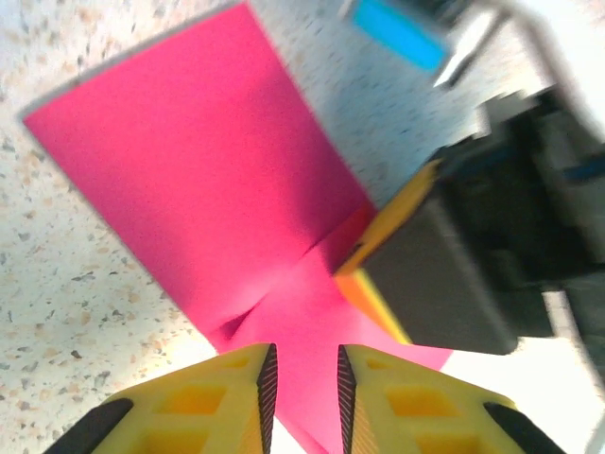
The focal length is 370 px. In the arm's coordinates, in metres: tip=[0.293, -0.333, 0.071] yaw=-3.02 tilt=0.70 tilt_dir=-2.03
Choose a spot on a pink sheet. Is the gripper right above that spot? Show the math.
Pink sheet: at (190, 170)
Where the gripper would land: (247, 326)
Offset right in the image: about -0.024 m
Offset up in the image: about 0.061 m
Image right, in the arm's axes = (cos(yaw), sin(yaw)) = (cos(-3.02), sin(-3.02)) = (-0.993, -0.121)
Image up, in the arm's axes = (-sin(yaw), cos(yaw)) = (0.121, -0.993)
Move = offset right * image right + offset up * image up = -0.024 * (-0.993, -0.121) + 0.061 * (0.121, -0.993) = (0.031, -0.058) m
Goal = tip + move = (0.293, -0.333) + (0.031, -0.058) = (0.324, -0.391) m
Length of the move = sqrt(0.031^2 + (-0.058)^2) = 0.066 m
Lined up (within 0.02 m)? 0.066 >= 0.02, so no
